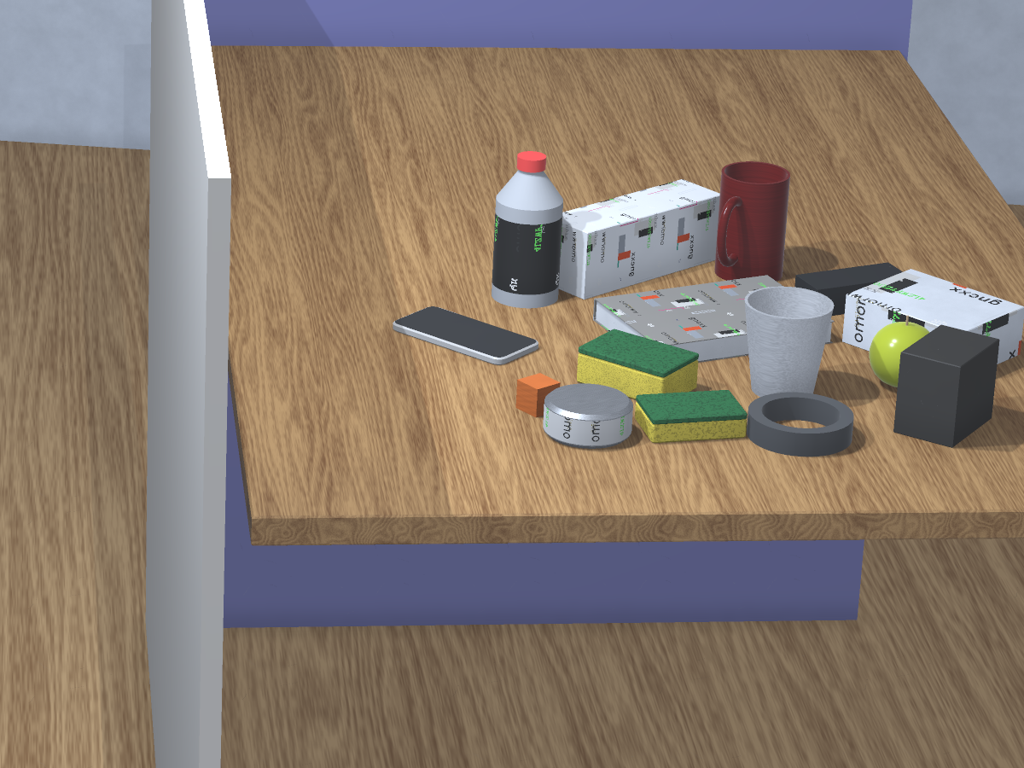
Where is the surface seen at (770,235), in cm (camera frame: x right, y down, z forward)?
(27.4, -15.7, 398.6)

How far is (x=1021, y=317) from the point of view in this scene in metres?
3.832

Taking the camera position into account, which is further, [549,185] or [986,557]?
[986,557]

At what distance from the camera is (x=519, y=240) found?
12.736 ft

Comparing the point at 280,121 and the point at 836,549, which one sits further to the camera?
the point at 836,549

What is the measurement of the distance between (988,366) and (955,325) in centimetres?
13.1

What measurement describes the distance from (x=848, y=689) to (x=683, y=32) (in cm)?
88.6

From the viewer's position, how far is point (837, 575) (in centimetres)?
508.3

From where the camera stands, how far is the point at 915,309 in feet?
12.502

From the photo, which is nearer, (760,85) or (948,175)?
(948,175)

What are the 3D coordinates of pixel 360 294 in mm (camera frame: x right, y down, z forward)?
(-158, -93, 3924)

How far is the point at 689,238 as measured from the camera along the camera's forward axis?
13.203ft

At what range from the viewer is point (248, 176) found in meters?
4.248

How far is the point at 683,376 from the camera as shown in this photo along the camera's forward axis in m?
3.699

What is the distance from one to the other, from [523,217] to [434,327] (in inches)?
5.99

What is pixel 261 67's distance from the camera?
15.143 feet

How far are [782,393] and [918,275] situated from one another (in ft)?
1.018
